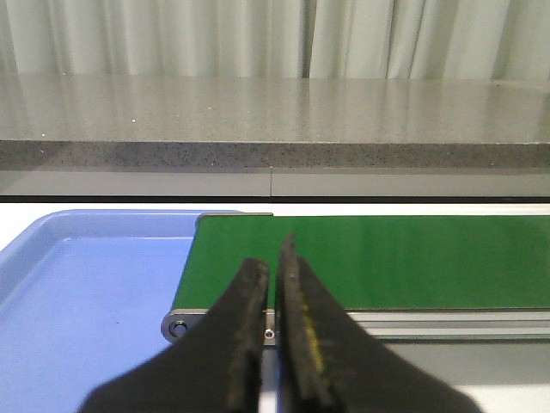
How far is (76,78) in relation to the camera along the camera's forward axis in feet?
3.646

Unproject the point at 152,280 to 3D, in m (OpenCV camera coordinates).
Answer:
(-0.129, 0.097, 0.442)

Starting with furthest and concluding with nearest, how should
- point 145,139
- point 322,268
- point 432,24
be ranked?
point 432,24
point 145,139
point 322,268

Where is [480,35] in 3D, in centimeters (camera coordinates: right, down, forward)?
(53.9, -39.8, 111.8)

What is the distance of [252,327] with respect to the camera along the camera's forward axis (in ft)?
0.263

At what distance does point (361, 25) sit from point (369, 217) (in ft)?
2.629

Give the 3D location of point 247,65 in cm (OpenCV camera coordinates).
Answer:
(-7.7, -32.8, 114.0)

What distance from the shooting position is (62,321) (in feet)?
1.253

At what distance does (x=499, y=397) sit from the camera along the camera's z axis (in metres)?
0.318

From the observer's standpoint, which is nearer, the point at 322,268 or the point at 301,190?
the point at 322,268

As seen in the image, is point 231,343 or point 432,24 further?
point 432,24

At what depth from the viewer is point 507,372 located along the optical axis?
337 mm

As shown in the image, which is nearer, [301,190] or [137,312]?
[137,312]

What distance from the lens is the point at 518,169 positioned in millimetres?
610

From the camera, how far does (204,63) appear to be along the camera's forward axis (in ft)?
3.750

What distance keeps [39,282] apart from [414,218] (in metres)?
0.390

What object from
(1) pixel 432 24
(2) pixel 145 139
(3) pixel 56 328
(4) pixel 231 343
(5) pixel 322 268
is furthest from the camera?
(1) pixel 432 24

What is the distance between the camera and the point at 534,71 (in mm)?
1164

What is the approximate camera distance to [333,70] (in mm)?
1149

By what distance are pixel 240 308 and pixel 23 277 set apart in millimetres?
439

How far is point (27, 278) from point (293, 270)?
1.427ft

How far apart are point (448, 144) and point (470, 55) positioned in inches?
27.04

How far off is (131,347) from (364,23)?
0.981 m
